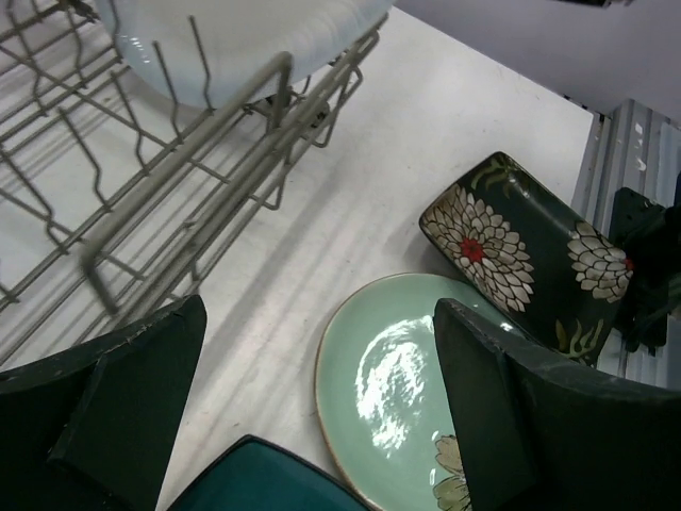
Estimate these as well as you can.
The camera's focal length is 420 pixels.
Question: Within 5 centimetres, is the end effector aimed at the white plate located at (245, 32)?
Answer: No.

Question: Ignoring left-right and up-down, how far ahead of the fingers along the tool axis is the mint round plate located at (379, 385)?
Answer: 5.3 centimetres.

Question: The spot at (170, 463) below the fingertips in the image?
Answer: Yes.

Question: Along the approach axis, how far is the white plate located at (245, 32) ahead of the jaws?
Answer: 26.9 centimetres.

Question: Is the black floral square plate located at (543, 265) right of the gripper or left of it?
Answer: Right.

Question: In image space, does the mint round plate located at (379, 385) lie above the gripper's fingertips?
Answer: No.

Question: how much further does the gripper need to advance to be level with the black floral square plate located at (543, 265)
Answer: 17.9 centimetres.

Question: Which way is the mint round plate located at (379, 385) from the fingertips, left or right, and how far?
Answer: Right: 4.3 centimetres.

